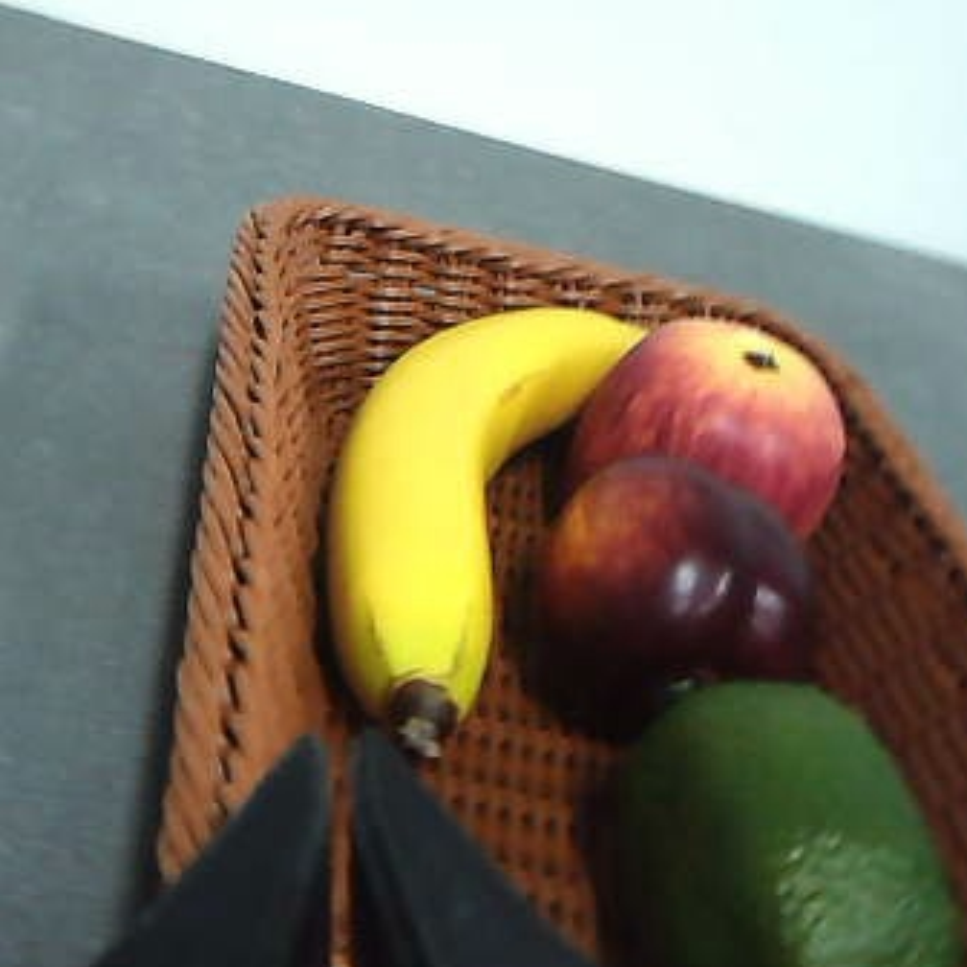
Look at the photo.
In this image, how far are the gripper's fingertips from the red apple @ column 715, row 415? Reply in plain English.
Straight-line range from the fingertips to the red apple @ column 715, row 415: 23.3 centimetres.

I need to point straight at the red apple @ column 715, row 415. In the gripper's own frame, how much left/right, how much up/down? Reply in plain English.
The in-plane displacement from the gripper axis to the red apple @ column 715, row 415 amounts to 9.4 centimetres right and 3.5 centimetres down.

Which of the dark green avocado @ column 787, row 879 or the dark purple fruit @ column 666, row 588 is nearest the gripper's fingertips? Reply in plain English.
Of the dark green avocado @ column 787, row 879 and the dark purple fruit @ column 666, row 588, the fingers are closer to the dark green avocado.

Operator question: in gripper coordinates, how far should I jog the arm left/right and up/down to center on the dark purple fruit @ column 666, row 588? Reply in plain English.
Aligning the claw with the dark purple fruit @ column 666, row 588 in the gripper's own frame takes 7.0 centimetres right and 5.6 centimetres down.

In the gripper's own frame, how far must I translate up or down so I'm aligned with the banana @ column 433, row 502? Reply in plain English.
In the gripper's own frame, the vertical correction needed to align with the banana @ column 433, row 502 is 4.3 centimetres down.

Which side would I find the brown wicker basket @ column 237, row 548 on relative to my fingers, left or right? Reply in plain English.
Horizontally, the brown wicker basket @ column 237, row 548 is offset from the gripper to the left.

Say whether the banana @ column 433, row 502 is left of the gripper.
Nope

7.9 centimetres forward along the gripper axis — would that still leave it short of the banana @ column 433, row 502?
Yep

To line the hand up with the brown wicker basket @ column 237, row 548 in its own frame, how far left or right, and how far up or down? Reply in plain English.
The in-plane displacement from the gripper axis to the brown wicker basket @ column 237, row 548 amounts to 2.0 centimetres left and 3.0 centimetres down.

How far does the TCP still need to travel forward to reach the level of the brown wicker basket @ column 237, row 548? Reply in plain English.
The forward distance from the fingertips along the gripper's axis to the brown wicker basket @ column 237, row 548 is 11.8 centimetres.

